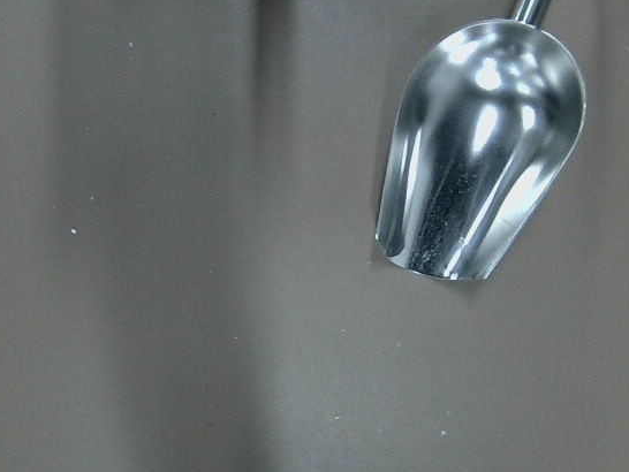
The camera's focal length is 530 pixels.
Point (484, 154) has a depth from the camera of 11.9 in.
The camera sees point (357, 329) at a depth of 13.1 in.
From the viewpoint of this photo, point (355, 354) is 13.1 in away.
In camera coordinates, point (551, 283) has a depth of 13.2 in.
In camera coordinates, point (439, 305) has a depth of 13.1 in.
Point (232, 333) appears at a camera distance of 13.0 in.
